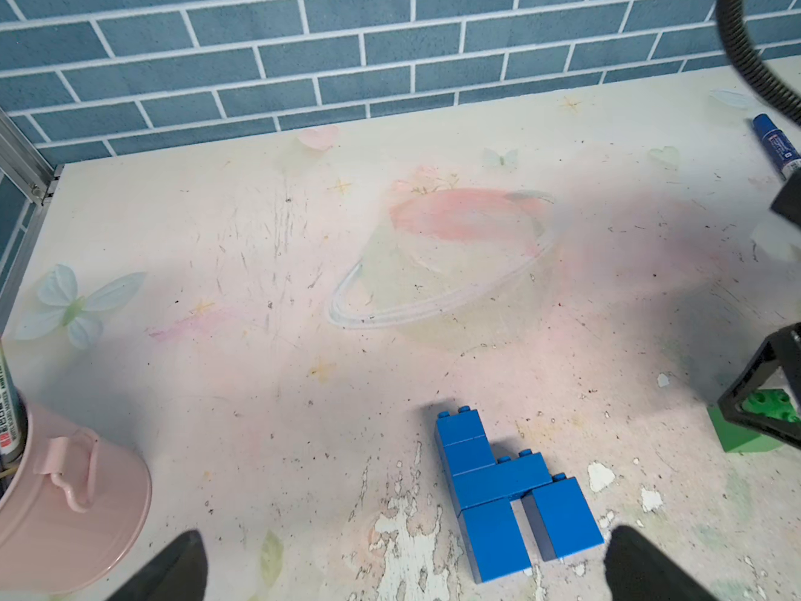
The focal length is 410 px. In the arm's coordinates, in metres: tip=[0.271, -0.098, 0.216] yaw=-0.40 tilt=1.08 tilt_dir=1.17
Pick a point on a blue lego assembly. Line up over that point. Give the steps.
Blue lego assembly: at (489, 482)
Where the gripper would land: (405, 580)
Gap right in the image ≈ 0.055 m
Gap up in the image ≈ 0.049 m
Image right, in the arm's axes = (cos(yaw), sin(yaw)) = (cos(-0.40), sin(-0.40)) = (0.921, -0.389)
Image up, in the arm's axes = (-sin(yaw), cos(yaw)) = (0.389, 0.921)
Move = gap right × image right + gap up × image up = 0.055 × (0.921, -0.389) + 0.049 × (0.389, 0.921) = (0.070, 0.024) m
Target = tip + move = (0.271, -0.098) + (0.070, 0.024) = (0.341, -0.074) m
Length of the move = √(0.070² + 0.024²) = 0.074 m
Lined up before the move (within 0.02 m)? 0.074 ≥ 0.02, so no
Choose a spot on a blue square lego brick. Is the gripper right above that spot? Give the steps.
Blue square lego brick: at (493, 540)
Where the gripper would land: (405, 580)
Gap right in the image ≈ 0.054 m
Gap up in the image ≈ 0.018 m
Image right, in the arm's axes = (cos(yaw), sin(yaw)) = (cos(-0.40), sin(-0.40)) = (0.921, -0.389)
Image up, in the arm's axes = (-sin(yaw), cos(yaw)) = (0.389, 0.921)
Move = gap right × image right + gap up × image up = 0.054 × (0.921, -0.389) + 0.018 × (0.389, 0.921) = (0.057, -0.004) m
Target = tip + move = (0.271, -0.098) + (0.057, -0.004) = (0.328, -0.102) m
Length of the move = √(0.057² + (-0.004)²) = 0.057 m
Lined up (within 0.02 m)? 0.057 ≥ 0.02, so no
